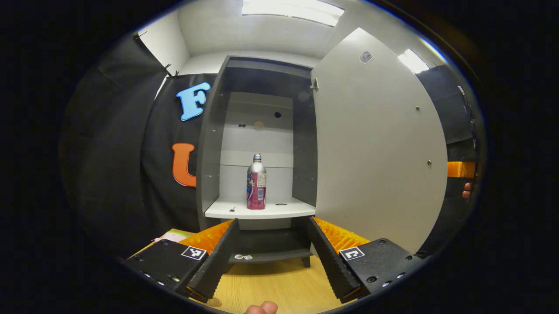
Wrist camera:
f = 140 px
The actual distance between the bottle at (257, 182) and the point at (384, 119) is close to 37 centimeters.
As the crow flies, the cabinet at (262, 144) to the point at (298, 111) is 23 centimeters.
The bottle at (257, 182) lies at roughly 41 centimeters from the camera.
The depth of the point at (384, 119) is 19 centimeters.
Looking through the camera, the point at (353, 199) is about 26 centimeters away.
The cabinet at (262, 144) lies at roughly 61 centimeters from the camera.
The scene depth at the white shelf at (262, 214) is 35 centimeters.
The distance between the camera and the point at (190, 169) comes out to 66 centimeters.
